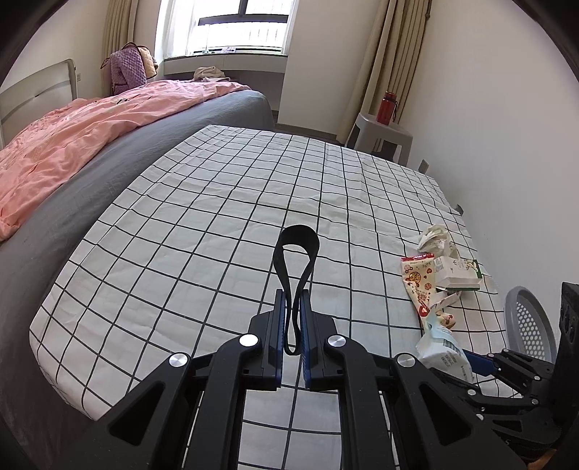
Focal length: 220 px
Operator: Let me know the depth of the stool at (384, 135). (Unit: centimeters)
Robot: 92.3 centimeters from the camera.
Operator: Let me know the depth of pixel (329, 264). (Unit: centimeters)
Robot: 26.5 centimeters from the camera.
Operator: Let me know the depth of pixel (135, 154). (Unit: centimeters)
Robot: 34.4 centimeters from the camera.
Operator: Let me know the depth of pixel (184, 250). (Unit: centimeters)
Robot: 24.4 centimeters from the camera.
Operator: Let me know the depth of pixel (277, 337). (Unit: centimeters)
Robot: 8.0 centimeters from the camera.
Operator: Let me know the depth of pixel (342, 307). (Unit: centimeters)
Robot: 22.5 centimeters from the camera.
